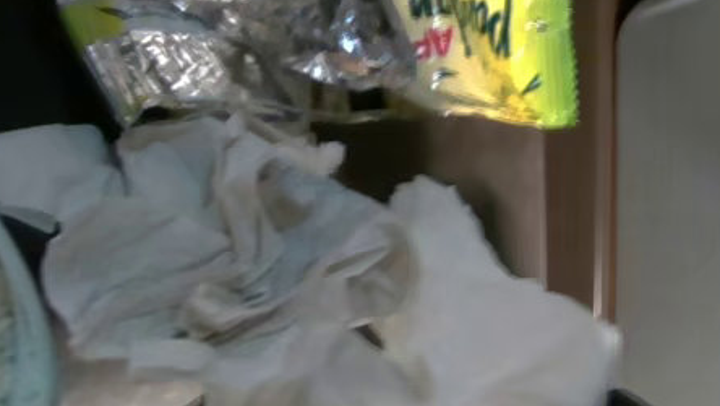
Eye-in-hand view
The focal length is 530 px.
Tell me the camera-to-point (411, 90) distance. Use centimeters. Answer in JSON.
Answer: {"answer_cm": 13.3}
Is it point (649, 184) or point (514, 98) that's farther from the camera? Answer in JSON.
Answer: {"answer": "point (649, 184)"}
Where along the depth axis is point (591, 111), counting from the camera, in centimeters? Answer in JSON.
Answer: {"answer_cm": 16.0}
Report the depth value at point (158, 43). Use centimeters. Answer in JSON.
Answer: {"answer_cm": 9.8}
